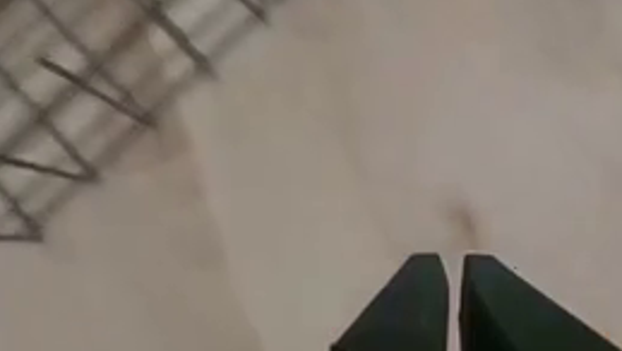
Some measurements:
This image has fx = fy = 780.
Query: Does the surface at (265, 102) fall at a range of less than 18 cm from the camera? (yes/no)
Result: No
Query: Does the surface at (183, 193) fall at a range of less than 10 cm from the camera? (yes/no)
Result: No
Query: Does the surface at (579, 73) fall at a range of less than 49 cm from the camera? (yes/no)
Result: Yes
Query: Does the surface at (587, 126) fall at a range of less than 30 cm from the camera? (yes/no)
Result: Yes
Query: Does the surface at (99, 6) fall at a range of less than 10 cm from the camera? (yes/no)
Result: No
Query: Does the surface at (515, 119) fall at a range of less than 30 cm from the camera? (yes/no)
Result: Yes
